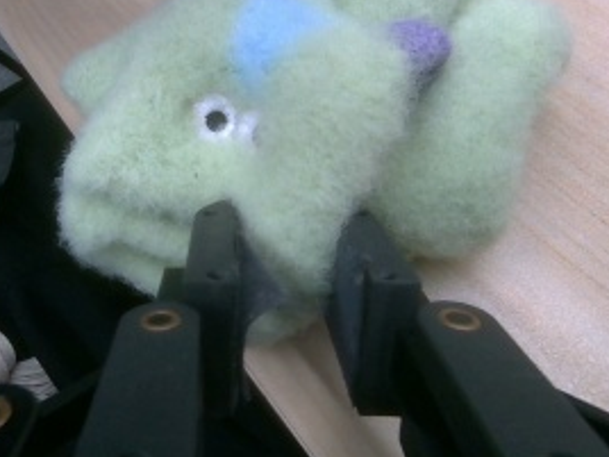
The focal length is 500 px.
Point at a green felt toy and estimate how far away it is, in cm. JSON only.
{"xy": [319, 94], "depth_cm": 9.1}
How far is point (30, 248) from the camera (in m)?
0.231
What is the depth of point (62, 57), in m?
0.170
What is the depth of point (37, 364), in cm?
22.1
